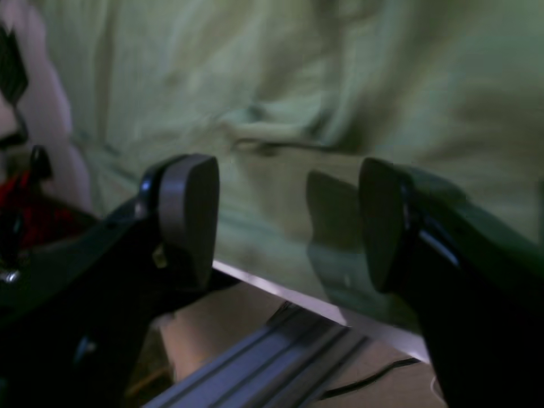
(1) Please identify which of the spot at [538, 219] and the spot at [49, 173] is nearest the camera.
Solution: the spot at [538, 219]
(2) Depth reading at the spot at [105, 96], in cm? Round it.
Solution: ~35 cm
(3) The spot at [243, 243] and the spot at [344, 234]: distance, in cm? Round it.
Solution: ~10 cm
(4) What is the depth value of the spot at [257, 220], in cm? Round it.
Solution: ~20 cm
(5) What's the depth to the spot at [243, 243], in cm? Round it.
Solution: ~22 cm
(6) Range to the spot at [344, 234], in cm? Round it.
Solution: ~14 cm
